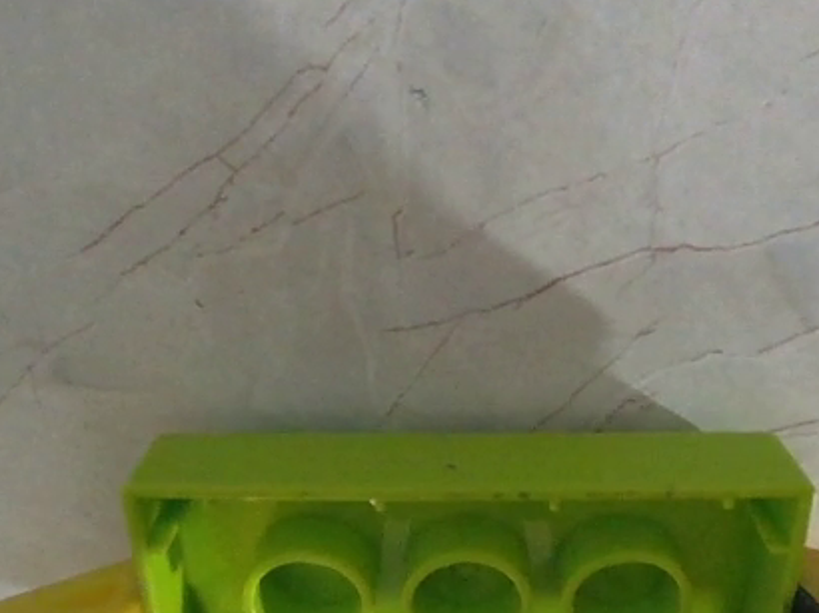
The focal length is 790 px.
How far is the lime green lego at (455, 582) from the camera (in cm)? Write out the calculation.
Real span ≈ 6.4 cm
Edge pixels: (140, 582), (796, 582)
Apparent span = 796 − 140 = 656 px
Depth = focal length × real span / apparent span = 790 × 6.4 / 656 = 7.7 cm
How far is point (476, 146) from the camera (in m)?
0.074
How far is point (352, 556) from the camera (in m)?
0.079
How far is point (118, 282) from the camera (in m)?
0.080
